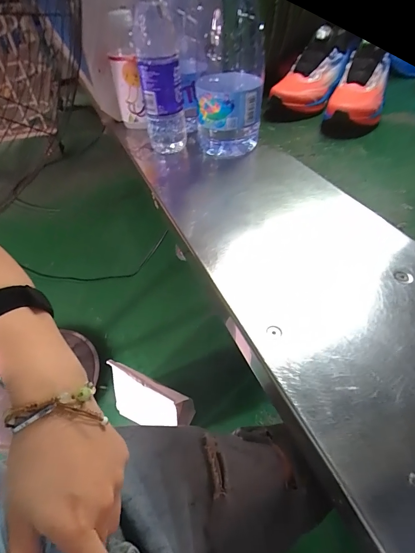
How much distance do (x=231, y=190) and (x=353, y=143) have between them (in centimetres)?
24.6

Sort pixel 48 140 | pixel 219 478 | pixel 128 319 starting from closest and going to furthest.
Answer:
pixel 219 478 < pixel 128 319 < pixel 48 140

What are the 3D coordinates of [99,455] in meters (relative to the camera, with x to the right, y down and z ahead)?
(-0.079, 0.131, 0.234)

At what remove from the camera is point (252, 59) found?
53.0 centimetres

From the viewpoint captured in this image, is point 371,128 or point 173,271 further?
point 173,271

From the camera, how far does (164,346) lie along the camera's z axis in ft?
3.827

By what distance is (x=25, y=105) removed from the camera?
1718mm

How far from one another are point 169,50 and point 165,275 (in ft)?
2.837

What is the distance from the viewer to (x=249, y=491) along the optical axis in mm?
446

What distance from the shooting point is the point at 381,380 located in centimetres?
63.3

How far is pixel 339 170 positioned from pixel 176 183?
295mm

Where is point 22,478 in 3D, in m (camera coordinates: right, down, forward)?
(-0.119, 0.129, 0.206)

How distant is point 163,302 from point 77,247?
772 mm

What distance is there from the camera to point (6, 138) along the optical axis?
1712 millimetres

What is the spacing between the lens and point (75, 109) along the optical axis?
2491 millimetres

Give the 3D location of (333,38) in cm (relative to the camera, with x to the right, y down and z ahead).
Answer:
(27.2, -51.7, 69.7)

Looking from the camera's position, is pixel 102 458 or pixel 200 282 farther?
pixel 200 282

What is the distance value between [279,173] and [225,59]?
0.186 meters

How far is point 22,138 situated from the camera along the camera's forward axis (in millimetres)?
1722

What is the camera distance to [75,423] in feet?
0.747

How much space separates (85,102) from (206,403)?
2442mm

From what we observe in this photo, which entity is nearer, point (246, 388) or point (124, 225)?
point (246, 388)

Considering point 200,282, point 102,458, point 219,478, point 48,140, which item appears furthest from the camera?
point 48,140
